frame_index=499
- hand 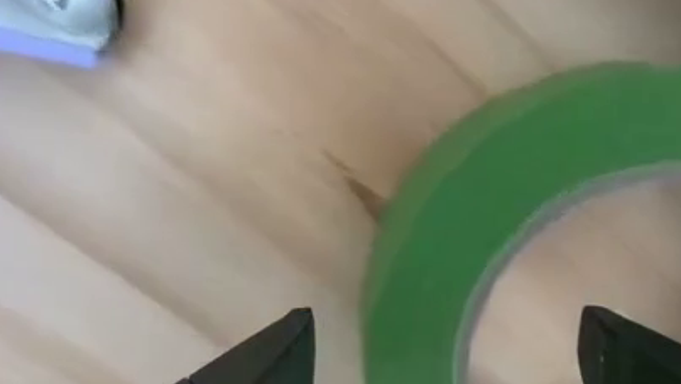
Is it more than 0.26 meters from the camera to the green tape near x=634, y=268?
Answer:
nope
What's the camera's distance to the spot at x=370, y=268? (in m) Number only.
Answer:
0.122
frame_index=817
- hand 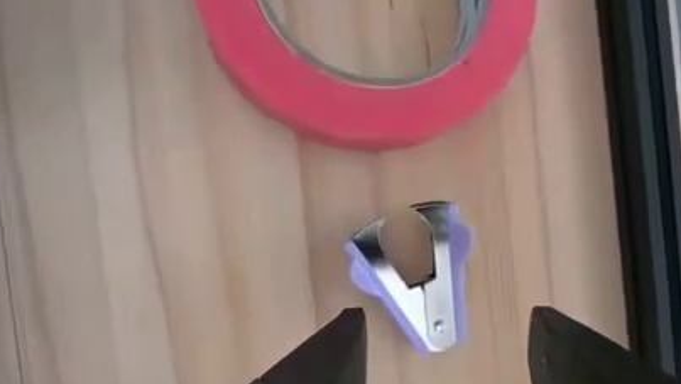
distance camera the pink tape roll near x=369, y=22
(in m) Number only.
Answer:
0.219
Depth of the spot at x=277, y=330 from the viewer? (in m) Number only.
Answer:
0.203
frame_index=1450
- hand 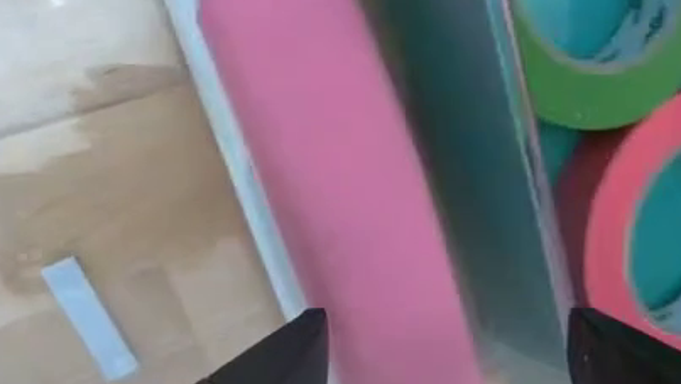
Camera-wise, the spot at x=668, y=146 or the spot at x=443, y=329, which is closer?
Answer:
spot at x=443, y=329
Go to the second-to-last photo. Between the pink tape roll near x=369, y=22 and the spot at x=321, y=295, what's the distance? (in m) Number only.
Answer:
0.107
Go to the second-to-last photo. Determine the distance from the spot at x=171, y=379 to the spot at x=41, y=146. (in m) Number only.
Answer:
0.092
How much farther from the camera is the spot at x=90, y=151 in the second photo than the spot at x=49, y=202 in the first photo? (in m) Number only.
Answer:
0.073
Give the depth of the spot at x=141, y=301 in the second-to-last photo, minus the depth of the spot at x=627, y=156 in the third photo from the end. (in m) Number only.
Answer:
0.099
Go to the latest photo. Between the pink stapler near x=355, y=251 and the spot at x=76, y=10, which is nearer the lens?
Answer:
pink stapler near x=355, y=251
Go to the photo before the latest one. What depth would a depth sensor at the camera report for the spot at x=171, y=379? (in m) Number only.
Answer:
0.197
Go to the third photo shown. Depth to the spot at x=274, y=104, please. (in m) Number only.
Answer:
0.109
